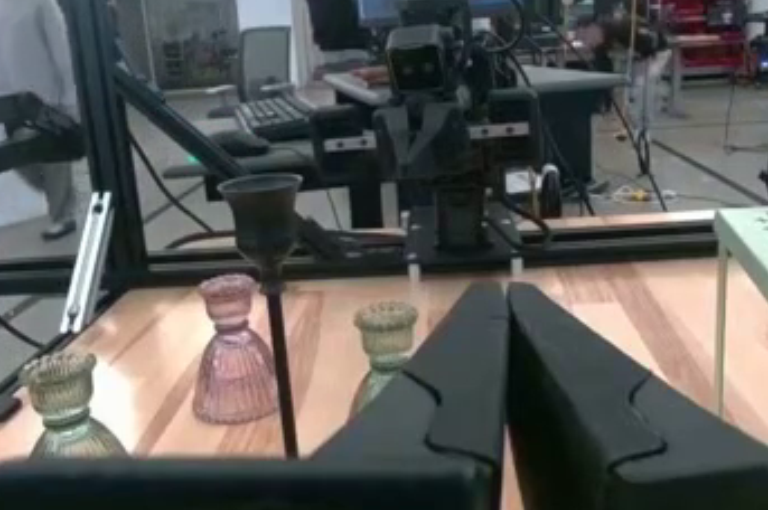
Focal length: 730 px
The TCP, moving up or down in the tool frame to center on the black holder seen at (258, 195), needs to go 4.1 centimetres down.
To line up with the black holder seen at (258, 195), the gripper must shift left.
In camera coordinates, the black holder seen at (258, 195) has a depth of 26.7 centimetres.
